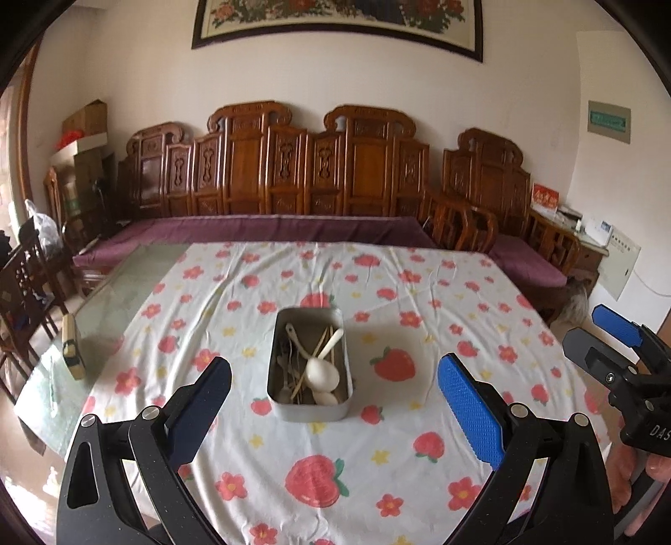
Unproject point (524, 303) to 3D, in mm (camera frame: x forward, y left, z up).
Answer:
(620, -563, -53)

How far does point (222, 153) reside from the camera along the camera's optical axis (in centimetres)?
126.4

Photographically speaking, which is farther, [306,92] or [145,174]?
[145,174]

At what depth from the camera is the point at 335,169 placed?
1.323 m

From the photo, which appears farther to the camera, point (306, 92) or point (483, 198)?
point (483, 198)

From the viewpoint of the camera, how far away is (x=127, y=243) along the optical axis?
104.8 cm

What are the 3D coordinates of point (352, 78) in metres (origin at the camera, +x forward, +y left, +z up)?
(1.104, -0.099, 1.166)

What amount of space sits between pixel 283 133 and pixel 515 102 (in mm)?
1549

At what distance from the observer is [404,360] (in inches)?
17.92

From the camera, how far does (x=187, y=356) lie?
42.3 cm

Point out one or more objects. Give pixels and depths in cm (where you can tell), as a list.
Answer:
- strawberry-print tablecloth [377, 293]: 62.7 cm
- bare glass tabletop [105, 302]
- grey metal tin [308, 412]: 32.7 cm
- white spoon [321, 370]: 38.6 cm

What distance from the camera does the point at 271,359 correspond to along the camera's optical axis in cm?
37.7

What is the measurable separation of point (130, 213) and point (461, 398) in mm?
2034

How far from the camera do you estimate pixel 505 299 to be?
632mm

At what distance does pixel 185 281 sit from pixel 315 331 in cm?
40.1

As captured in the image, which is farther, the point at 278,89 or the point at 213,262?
the point at 278,89

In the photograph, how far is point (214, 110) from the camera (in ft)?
3.823

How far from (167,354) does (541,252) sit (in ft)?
6.020
